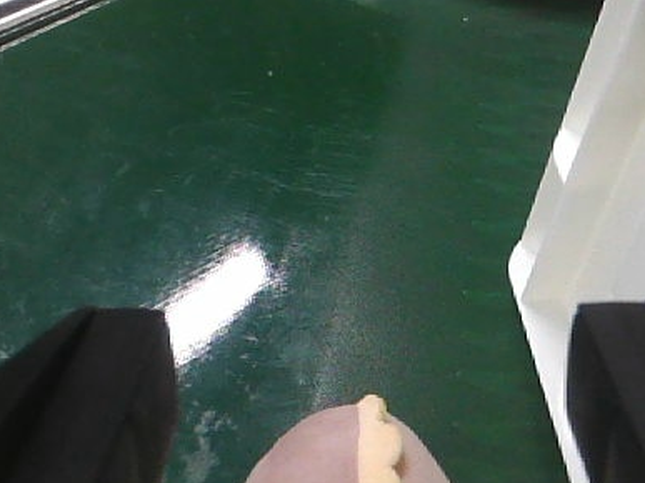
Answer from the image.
<question>Say which is nearer to the lens: the point at 14,55 or the point at 410,448.
a) the point at 14,55 b) the point at 410,448</question>
<answer>b</answer>
<question>Between the point at 480,298 and the point at 52,94, which is nearer the lens?
a) the point at 52,94 b) the point at 480,298</question>
<answer>b</answer>
<question>Depth check: which is nearer the camera, the point at 315,273 or the point at 247,105?
a) the point at 315,273 b) the point at 247,105</question>
<answer>a</answer>
<question>depth from camera for the point at 397,60
a) 95.8 centimetres b) 44.2 centimetres</question>
<answer>b</answer>
